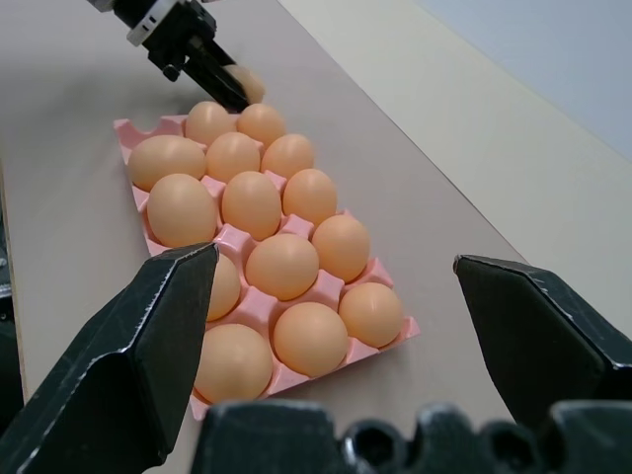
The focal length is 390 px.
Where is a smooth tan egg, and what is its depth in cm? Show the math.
Position in the image: (281, 266)
Endpoints: (253, 250), (314, 280)
Apparent span = √((314 − 253)² + (280 − 250)²) = 68 px
True span ≈ 4.0 cm
Depth = focal length × true span ÷ apparent span = 390 × 4.0 ÷ 68 = 22.9 cm
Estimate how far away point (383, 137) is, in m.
0.429
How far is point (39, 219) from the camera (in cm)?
24.5
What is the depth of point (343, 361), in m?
0.208
